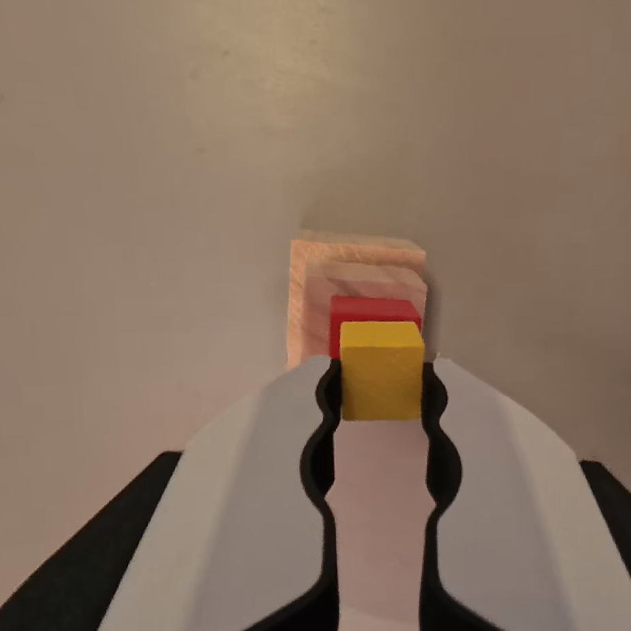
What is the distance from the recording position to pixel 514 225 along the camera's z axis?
25.3 centimetres

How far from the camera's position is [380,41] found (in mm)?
241

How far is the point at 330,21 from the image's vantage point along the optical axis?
0.240 metres

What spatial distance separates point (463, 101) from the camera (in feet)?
0.800

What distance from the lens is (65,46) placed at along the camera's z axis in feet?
0.810
